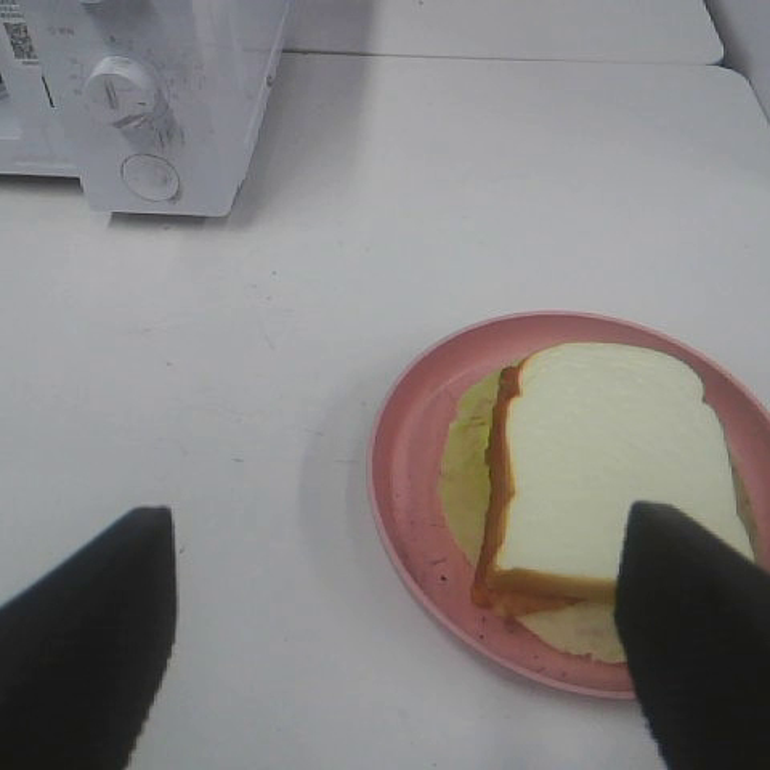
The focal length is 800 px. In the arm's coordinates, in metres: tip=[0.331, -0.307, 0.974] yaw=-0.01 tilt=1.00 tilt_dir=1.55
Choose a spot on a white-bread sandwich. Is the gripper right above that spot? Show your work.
White-bread sandwich: at (597, 472)
Spot straight below the gripper: below the image
Error right in the image: about 0.098 m
Error up in the image: about 0.123 m
Image right, in the arm's axes = (cos(yaw), sin(yaw)) = (cos(-0.01), sin(-0.01)) = (1.000, -0.010)
Image up, in the arm's axes = (-sin(yaw), cos(yaw)) = (0.010, 1.000)
Move = error right * image right + error up * image up = 0.098 * (1.000, -0.010) + 0.123 * (0.010, 1.000) = (0.099, 0.122) m
Goal = tip + move = (0.331, -0.307) + (0.099, 0.122) = (0.430, -0.185) m
Length of the move = sqrt(0.099^2 + 0.122^2) = 0.157 m
Lined up (within 0.02 m)? 0.157 >= 0.02, so no
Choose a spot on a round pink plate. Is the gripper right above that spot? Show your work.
Round pink plate: at (408, 483)
Spot straight below the gripper: below the image
Error right in the image: about 0.016 m
Error up in the image: about 0.142 m
Image right, in the arm's axes = (cos(yaw), sin(yaw)) = (cos(-0.01), sin(-0.01)) = (1.000, -0.010)
Image up, in the arm's axes = (-sin(yaw), cos(yaw)) = (0.010, 1.000)
Move = error right * image right + error up * image up = 0.016 * (1.000, -0.010) + 0.142 * (0.010, 1.000) = (0.017, 0.142) m
Goal = tip + move = (0.331, -0.307) + (0.017, 0.142) = (0.348, -0.165) m
Length of the move = sqrt(0.017^2 + 0.142^2) = 0.143 m
Lined up (within 0.02 m)? 0.143 >= 0.02, so no
